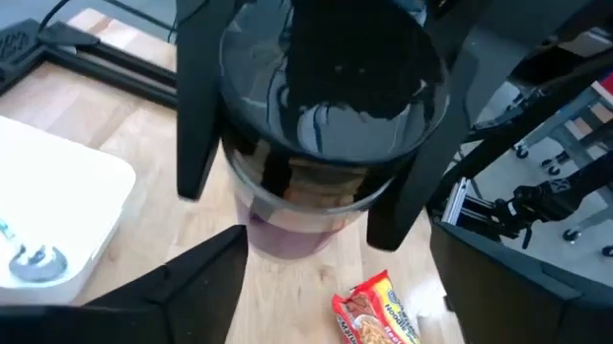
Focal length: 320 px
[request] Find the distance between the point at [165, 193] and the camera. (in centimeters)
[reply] 42.1cm.
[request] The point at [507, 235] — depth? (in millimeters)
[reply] 764mm.
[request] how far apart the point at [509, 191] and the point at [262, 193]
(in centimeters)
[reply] 340.6cm.
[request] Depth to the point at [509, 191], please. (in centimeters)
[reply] 291.1cm.
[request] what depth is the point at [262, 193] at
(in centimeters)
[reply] 7.7cm.
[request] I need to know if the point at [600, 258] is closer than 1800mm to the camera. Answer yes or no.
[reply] No.
